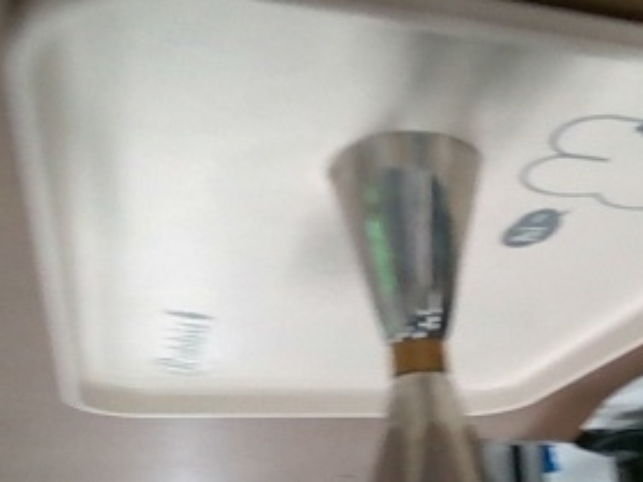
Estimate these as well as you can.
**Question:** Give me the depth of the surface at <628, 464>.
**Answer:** 22.8 in.

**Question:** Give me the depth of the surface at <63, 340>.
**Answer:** 13.1 in.

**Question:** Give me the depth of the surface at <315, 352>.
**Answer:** 15.1 in.

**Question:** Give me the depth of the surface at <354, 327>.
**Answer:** 14.0 in.

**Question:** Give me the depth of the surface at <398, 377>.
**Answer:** 8.8 in.

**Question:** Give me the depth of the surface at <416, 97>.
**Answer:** 8.1 in.

